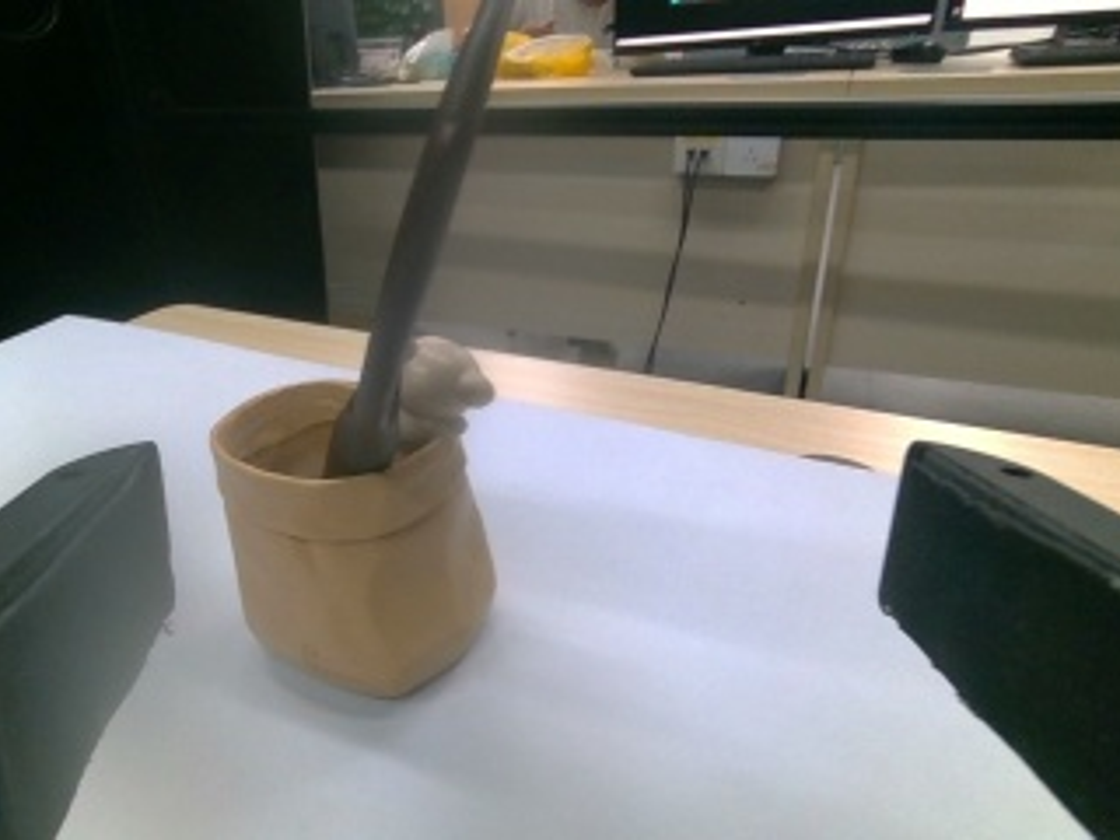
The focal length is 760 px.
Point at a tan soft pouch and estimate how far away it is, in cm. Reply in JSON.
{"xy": [358, 551], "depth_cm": 21.0}
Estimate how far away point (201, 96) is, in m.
1.355
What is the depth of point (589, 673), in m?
0.237
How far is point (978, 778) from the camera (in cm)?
19.5
